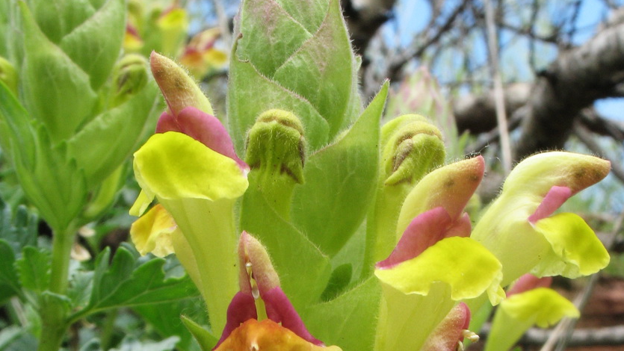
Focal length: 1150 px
The flower cluster at (336, 271) lies at roughly 11.6 cm from the camera.
The depth at the fuzzy bud at (276, 156) is 10.5 cm.
The flower bud at (292, 42) and the green leaf at (341, 182) are 1.5 cm apart.
The fuzzy bud at (276, 156) and the pink flower lip at (427, 234) sit about 1.5 cm from each other.
A string stretched from the point at (291, 255) to the flower cluster at (336, 271) would measure 0.9 cm.
The 3D distance between the point at (285, 151) and the point at (362, 137) comes to 0.7 cm.
The flower bud at (292, 42) is at a depth of 11.0 cm.
In this image, the depth of the green leaf at (341, 182) is roughly 10.8 cm.
